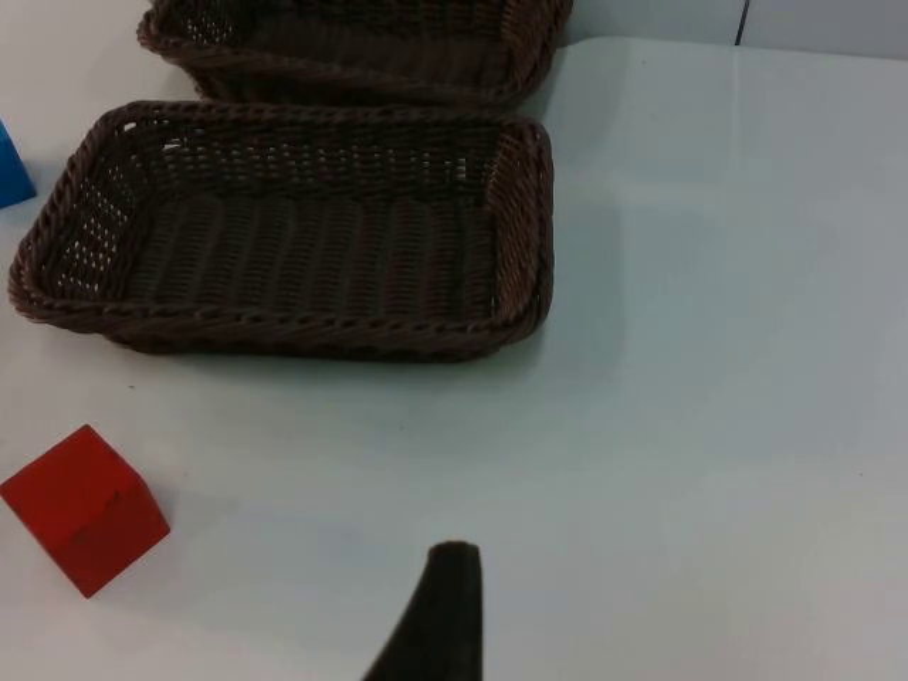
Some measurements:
Between the red cube and the brown wicker basket at (x=231, y=227), the more distant from the lens is the brown wicker basket.
At full length, the brown wicker basket at (x=231, y=227) measures close to twenty-nine centimetres.
